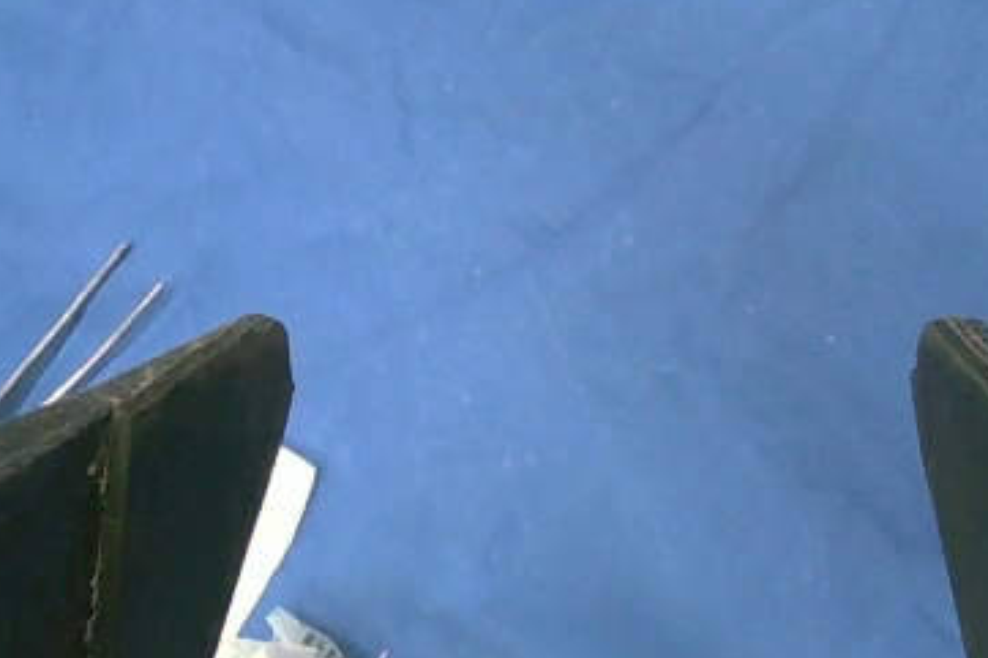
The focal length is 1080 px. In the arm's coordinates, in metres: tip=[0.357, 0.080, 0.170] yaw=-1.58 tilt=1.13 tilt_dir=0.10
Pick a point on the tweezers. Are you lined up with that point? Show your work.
Tweezers: at (28, 375)
Going straight down, the gripper lands at: (731, 400)
Error right in the image ≈ -0.219 m
Error up in the image ≈ 0.011 m
Image right, in the arm's axes = (cos(yaw), sin(yaw)) = (cos(-1.58), sin(-1.58)) = (-0.009, -1.000)
Image up, in the arm's axes = (-sin(yaw), cos(yaw)) = (1.000, -0.009)
Move = error right × image right + error up × image up = -0.219 × (-0.009, -1.000) + 0.011 × (1.000, -0.009) = (0.013, 0.219) m
Goal = tip + move = (0.357, 0.080) + (0.013, 0.219) = (0.370, 0.299) m
Length of the move = √(0.013² + 0.219²) = 0.219 m
Lined up (within 0.02 m)? 0.219 ≥ 0.02, so no
